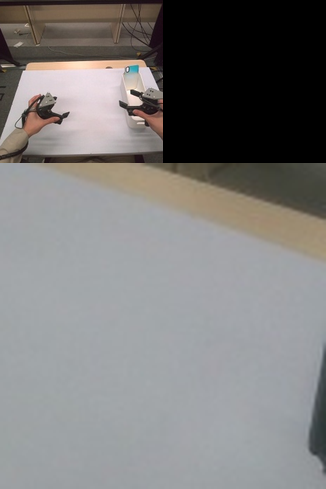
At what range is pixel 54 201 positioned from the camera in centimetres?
47.8

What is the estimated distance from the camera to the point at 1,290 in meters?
0.378

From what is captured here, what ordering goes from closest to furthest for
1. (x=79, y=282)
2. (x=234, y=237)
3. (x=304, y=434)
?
1. (x=304, y=434)
2. (x=79, y=282)
3. (x=234, y=237)

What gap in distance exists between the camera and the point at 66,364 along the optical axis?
332mm

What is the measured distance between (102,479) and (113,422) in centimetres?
3.5

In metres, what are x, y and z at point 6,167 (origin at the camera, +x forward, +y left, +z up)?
(0.520, 0.136, 0.140)

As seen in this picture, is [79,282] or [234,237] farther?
[234,237]

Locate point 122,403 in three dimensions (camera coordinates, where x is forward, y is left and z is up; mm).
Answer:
(315, 21, -39)

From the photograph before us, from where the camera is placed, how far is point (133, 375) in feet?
1.089

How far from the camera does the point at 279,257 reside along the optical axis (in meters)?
0.442

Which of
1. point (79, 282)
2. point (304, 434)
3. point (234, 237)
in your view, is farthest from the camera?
point (234, 237)

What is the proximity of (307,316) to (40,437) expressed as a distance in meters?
0.184

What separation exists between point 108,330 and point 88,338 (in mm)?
14

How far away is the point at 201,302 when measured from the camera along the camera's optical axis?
1.285 ft

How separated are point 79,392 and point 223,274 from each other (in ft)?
0.483

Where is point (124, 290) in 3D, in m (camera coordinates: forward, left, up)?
(0.392, 0.025, 0.022)

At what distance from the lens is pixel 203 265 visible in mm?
425

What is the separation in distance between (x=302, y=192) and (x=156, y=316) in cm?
175.8

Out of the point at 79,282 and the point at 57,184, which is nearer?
the point at 79,282

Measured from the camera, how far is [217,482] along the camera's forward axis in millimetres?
284

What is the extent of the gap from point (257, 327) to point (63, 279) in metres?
0.122

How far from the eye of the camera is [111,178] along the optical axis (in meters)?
0.562

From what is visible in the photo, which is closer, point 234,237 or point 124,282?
point 124,282
